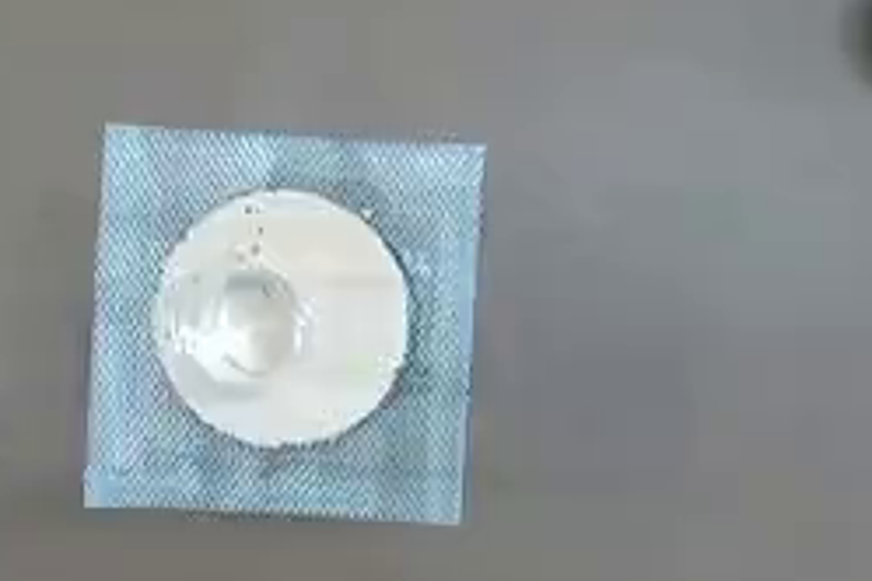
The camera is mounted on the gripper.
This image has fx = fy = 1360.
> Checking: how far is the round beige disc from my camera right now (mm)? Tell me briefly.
Relative to the camera, the round beige disc sits at a depth of 438 mm.
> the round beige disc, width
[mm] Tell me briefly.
The span of the round beige disc from edge to edge is 82 mm.
